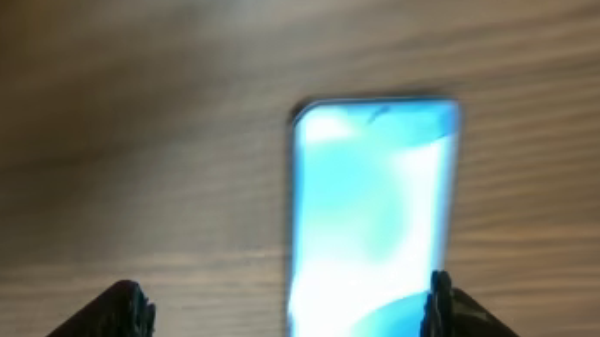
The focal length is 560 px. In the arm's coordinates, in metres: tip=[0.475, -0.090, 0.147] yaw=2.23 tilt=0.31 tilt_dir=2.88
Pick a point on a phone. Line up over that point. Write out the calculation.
Phone: pixel (374, 146)
Where the gripper would land: (204, 98)
Gap right in the picture: about 0.074 m
Gap up in the picture: about -0.024 m
Picture right, in the arm's axes = (cos(yaw), sin(yaw)) = (cos(2.23), sin(2.23)) = (-0.612, 0.790)
Picture up, in the arm's axes = (-sin(yaw), cos(yaw)) = (-0.790, -0.612)
Move = gap right * picture right + gap up * picture up = 0.074 * (-0.612, 0.790) + (-0.024) * (-0.790, -0.612) = (-0.026, 0.073) m
New position = tip + move = (0.475, -0.090) + (-0.026, 0.073) = (0.449, -0.017) m
Length of the move = sqrt((-0.026)^2 + 0.073^2) = 0.077 m
Lined up to begin with (within 0.02 m)? 0.077 >= 0.02, so no
